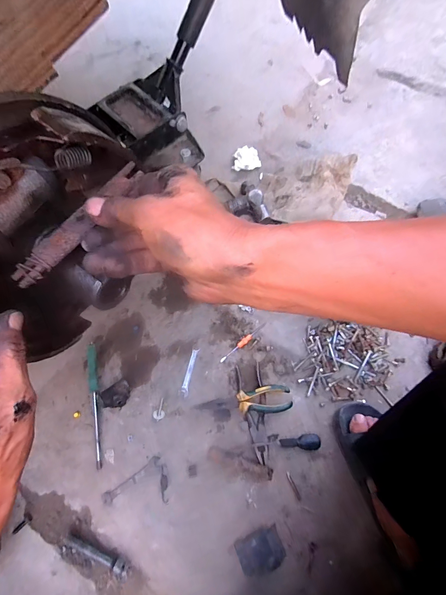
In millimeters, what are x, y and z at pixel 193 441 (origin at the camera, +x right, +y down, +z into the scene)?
(-60, 294, 607)

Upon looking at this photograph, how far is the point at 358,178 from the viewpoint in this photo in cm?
93.6

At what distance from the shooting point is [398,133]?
3.223ft

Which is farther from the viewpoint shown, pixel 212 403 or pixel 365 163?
pixel 365 163

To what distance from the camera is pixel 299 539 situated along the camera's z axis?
0.549 meters

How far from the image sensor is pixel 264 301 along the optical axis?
21.8 cm

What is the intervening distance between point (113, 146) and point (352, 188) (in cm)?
80.2

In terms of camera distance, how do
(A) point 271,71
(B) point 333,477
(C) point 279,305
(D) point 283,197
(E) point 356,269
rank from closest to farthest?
(E) point 356,269, (C) point 279,305, (B) point 333,477, (D) point 283,197, (A) point 271,71

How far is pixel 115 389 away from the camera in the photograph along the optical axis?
0.603m

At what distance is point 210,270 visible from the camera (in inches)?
8.05

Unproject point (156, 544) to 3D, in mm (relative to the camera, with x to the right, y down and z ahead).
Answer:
(-123, 458, 525)

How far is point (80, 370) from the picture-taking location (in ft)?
2.118

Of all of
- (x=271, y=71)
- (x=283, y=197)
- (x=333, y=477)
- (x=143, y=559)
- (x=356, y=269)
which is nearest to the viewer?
(x=356, y=269)

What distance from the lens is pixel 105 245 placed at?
0.247m

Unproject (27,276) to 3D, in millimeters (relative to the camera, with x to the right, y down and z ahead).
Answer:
(-148, -15, 227)

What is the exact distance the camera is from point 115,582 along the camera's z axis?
0.491 meters

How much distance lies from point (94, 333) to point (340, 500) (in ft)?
1.997

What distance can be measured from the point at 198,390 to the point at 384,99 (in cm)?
101.4

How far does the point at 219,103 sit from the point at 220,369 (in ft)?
2.601

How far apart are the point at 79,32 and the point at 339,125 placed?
85.9 centimetres

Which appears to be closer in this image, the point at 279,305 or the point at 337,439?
the point at 279,305

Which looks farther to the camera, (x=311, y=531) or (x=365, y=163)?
(x=365, y=163)

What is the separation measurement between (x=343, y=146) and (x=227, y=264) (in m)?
0.910
